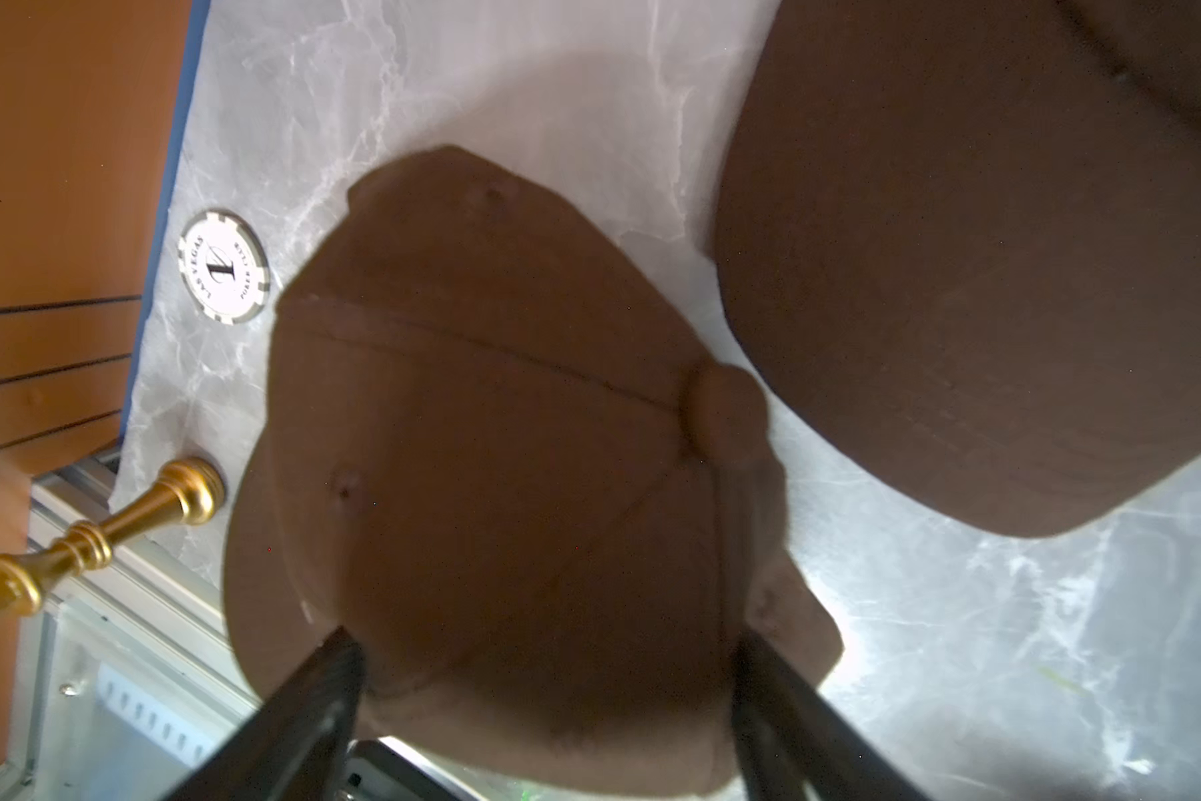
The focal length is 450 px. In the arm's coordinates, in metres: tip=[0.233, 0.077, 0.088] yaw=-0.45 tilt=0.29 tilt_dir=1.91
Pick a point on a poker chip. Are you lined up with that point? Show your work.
Poker chip: pixel (224, 271)
Where the gripper would land: (548, 645)
Gap right in the image ≈ -0.144 m
Gap up in the image ≈ 0.070 m
Image right, in the arm's axes = (cos(yaw), sin(yaw)) = (cos(-0.45), sin(-0.45)) = (0.900, -0.435)
Image up, in the arm's axes = (-sin(yaw), cos(yaw)) = (0.435, 0.900)
Move = gap right × image right + gap up × image up = -0.144 × (0.900, -0.435) + 0.070 × (0.435, 0.900) = (-0.099, 0.126) m
Goal = tip + move = (0.233, 0.077) + (-0.099, 0.126) = (0.134, 0.203) m
Distance to move = √((-0.099)² + 0.126²) = 0.160 m
Lined up (within 0.02 m)? 0.160 ≥ 0.02, so no
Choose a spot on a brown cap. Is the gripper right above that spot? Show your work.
Brown cap: pixel (958, 212)
Where the gripper would land: (548, 645)
Gap right in the image ≈ 0.083 m
Gap up in the image ≈ 0.082 m
Image right, in the arm's axes = (cos(yaw), sin(yaw)) = (cos(-0.45), sin(-0.45)) = (0.900, -0.435)
Image up, in the arm's axes = (-sin(yaw), cos(yaw)) = (0.435, 0.900)
Move = gap right × image right + gap up × image up = 0.083 × (0.900, -0.435) + 0.082 × (0.435, 0.900) = (0.110, 0.038) m
Goal = tip + move = (0.233, 0.077) + (0.110, 0.038) = (0.343, 0.115) m
Distance to move = √(0.110² + 0.038²) = 0.116 m
Lined up (within 0.02 m)? 0.116 ≥ 0.02, so no
